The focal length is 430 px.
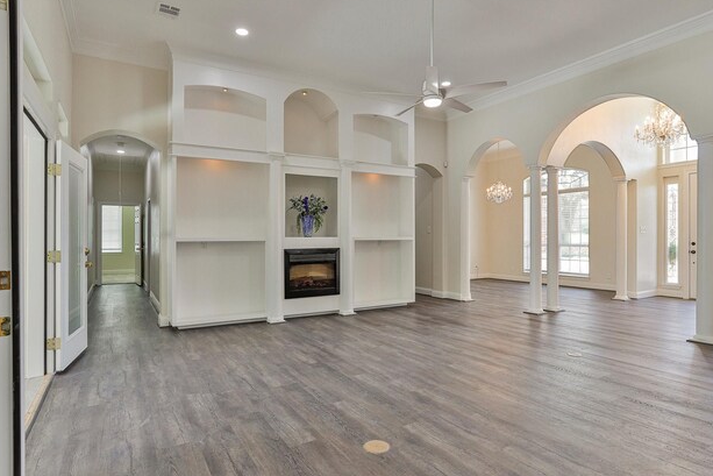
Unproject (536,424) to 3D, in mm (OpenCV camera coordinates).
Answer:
(1181, 1218, 2774)

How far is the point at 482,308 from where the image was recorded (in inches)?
289

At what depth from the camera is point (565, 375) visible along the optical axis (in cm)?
377

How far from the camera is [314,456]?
2393 mm

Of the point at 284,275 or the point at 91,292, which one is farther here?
the point at 91,292

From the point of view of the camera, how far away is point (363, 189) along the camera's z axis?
7387 mm

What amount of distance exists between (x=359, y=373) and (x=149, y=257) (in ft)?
23.4

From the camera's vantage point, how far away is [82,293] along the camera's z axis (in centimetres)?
458

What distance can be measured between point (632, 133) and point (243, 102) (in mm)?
7398

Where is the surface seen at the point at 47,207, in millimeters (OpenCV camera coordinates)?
(-2749, -269, 3808)

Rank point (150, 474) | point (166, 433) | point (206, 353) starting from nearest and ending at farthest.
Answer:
point (150, 474)
point (166, 433)
point (206, 353)

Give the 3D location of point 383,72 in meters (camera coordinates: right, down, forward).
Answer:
(0.41, -2.49, 6.44)

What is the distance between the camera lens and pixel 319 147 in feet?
23.5

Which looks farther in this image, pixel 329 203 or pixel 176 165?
pixel 329 203

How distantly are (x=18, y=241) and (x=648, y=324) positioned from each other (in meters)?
7.09

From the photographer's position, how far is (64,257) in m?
3.95

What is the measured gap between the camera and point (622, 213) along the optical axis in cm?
851

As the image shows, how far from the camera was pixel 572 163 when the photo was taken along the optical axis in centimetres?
1064

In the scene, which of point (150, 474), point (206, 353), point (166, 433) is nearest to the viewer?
point (150, 474)

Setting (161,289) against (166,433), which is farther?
(161,289)

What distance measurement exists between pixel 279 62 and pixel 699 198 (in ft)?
18.4

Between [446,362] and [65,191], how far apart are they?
396 centimetres

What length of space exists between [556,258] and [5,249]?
7.08m
